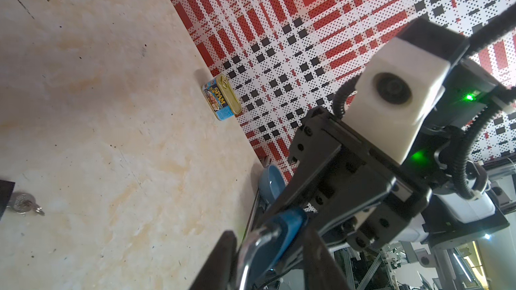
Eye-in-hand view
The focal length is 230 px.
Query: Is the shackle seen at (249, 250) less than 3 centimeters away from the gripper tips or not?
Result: yes
